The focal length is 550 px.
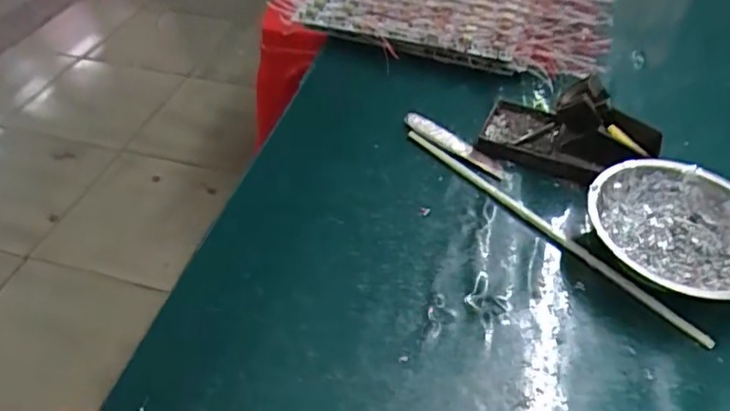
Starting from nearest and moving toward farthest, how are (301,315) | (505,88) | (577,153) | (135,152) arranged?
(301,315)
(577,153)
(505,88)
(135,152)

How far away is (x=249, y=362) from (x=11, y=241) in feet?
4.761

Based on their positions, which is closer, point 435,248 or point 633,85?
point 435,248

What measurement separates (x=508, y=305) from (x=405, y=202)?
0.375ft

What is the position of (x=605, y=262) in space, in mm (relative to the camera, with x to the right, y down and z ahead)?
(167, 39, 381)

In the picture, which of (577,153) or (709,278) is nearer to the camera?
(709,278)

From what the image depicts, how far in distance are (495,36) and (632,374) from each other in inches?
12.73

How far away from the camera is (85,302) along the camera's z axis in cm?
128.5

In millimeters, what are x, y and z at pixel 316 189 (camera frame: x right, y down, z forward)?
(-41, -13, 457)

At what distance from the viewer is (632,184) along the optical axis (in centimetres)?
41.7

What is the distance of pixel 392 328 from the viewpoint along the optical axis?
1.177 ft

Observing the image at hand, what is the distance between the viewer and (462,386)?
33.4cm

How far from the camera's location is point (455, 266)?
0.395 metres

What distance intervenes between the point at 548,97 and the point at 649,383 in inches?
11.21

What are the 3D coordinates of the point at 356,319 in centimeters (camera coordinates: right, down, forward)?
(-0.5, 7.5, 36.4)

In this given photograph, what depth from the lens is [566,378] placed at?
33.6 centimetres

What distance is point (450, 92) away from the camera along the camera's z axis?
567mm

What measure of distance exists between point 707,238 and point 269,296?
32.2 cm

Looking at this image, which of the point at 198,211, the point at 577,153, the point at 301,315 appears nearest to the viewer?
the point at 301,315

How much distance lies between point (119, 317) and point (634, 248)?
46.53 inches

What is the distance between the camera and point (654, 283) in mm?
366

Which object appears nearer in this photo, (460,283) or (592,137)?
(460,283)

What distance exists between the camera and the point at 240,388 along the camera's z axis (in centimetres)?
33.2
